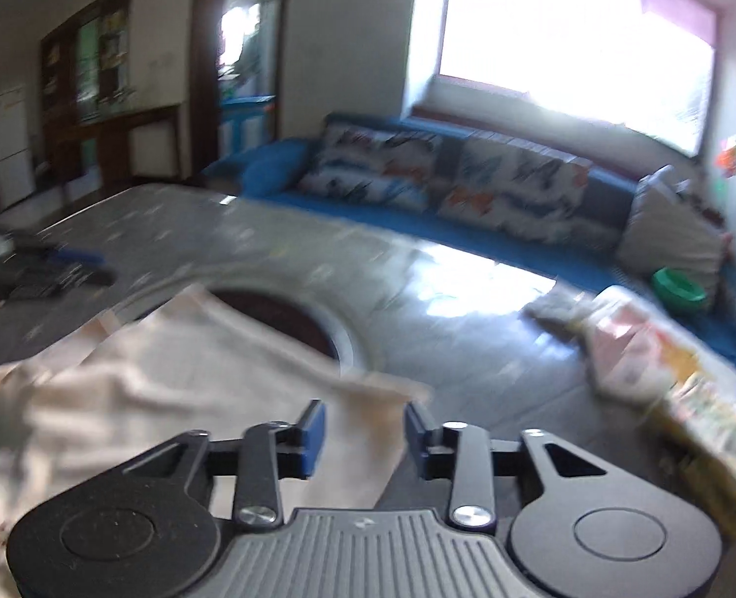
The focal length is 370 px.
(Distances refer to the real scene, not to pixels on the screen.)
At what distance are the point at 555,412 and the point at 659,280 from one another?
4.492 feet

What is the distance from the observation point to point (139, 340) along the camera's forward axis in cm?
29.6

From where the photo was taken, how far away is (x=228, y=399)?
0.259m

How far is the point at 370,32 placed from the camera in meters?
1.616

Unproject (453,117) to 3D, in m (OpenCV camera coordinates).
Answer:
(0.487, -1.034, 1.870)

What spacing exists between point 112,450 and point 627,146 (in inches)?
107.27

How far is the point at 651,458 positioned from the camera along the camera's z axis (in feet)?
0.753

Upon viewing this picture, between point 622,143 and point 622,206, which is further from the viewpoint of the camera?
point 622,143

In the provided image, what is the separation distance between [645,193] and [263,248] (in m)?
1.743

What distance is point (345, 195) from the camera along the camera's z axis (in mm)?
1631

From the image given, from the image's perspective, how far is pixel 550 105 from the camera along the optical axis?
6.309 feet

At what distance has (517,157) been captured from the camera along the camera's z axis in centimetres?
149.8

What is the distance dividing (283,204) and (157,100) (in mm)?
1885

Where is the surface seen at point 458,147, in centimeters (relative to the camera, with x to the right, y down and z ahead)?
(43.6, -73.5, 162.4)

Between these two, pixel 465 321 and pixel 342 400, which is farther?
pixel 465 321

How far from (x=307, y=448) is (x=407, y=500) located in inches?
5.66

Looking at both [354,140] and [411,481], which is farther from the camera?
[354,140]

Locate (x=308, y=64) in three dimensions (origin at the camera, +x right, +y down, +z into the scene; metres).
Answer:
(-0.340, -1.382, 1.814)

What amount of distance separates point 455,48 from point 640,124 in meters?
1.395

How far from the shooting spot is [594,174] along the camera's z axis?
143.9 cm

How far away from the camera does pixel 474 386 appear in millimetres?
298

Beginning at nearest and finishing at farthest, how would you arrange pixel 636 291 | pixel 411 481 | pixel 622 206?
pixel 411 481, pixel 636 291, pixel 622 206

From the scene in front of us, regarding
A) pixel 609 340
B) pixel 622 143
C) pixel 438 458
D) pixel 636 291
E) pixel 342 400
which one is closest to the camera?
pixel 438 458
